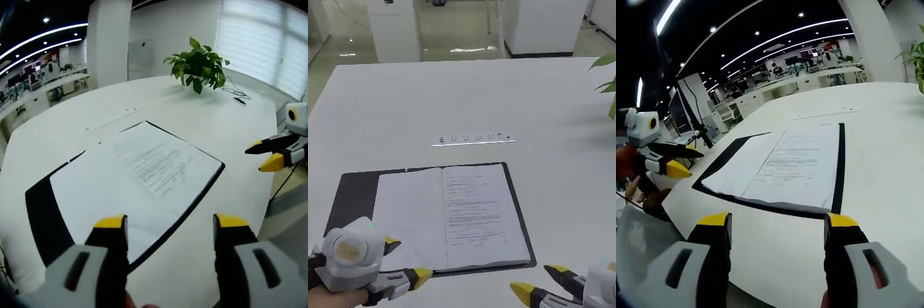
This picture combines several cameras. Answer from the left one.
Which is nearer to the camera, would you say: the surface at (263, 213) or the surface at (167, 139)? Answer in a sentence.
Measured from the camera, the closer of the surface at (263, 213) and the surface at (167, 139) is the surface at (263, 213).
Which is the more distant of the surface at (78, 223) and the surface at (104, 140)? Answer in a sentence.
Comparing the surface at (104, 140) and the surface at (78, 223), the more distant object is the surface at (104, 140).
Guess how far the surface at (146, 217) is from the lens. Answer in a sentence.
The camera is separated from the surface at (146, 217) by 22.6 cm.
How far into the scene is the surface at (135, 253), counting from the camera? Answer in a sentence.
From where the picture was taken, the surface at (135, 253) is about 17.7 cm away.
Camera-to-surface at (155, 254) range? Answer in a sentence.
The surface at (155, 254) appears at a camera distance of 18.1 cm.
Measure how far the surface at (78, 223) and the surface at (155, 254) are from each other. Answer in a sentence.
The distance separating the surface at (78, 223) and the surface at (155, 254) is roughly 15.7 cm.
